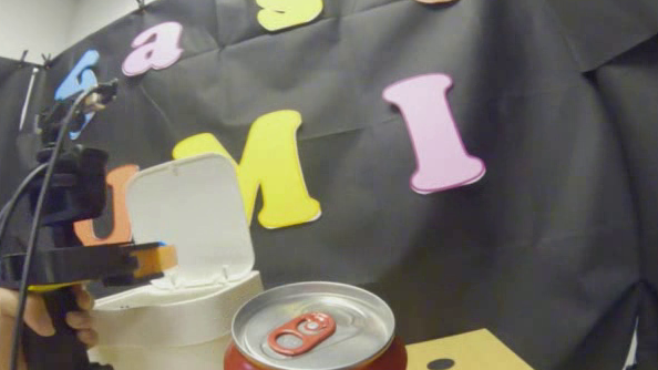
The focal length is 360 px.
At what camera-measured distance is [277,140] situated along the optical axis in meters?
0.849

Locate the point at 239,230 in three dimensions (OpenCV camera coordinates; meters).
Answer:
(-0.121, 0.069, 0.466)

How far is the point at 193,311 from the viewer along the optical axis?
26.7cm

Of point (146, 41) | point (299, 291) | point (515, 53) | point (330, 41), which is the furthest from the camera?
point (146, 41)

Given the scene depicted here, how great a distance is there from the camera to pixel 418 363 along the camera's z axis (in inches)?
23.39

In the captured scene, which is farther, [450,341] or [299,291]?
[450,341]

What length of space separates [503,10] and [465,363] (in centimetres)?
94.2

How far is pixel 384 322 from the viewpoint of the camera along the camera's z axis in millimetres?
105

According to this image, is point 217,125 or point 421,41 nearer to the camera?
point 421,41

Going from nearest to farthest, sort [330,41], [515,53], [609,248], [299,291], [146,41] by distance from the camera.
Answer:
[299,291] → [609,248] → [515,53] → [330,41] → [146,41]

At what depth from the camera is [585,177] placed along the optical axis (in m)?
0.651

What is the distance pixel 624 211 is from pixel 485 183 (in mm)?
362

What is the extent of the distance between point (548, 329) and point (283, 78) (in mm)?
960

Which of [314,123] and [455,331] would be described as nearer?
[455,331]

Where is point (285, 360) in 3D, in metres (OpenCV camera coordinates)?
(-0.013, 0.056, 0.089)

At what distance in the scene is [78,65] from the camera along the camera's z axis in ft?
3.449

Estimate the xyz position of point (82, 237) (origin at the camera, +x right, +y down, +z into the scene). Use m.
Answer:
(-0.747, 0.152, 0.877)

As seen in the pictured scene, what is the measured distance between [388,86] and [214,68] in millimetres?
497

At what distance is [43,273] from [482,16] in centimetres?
98.9

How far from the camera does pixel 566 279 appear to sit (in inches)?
25.37

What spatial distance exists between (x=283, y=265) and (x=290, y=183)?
0.710 feet

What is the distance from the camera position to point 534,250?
0.676 m

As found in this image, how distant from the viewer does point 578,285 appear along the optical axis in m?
0.633
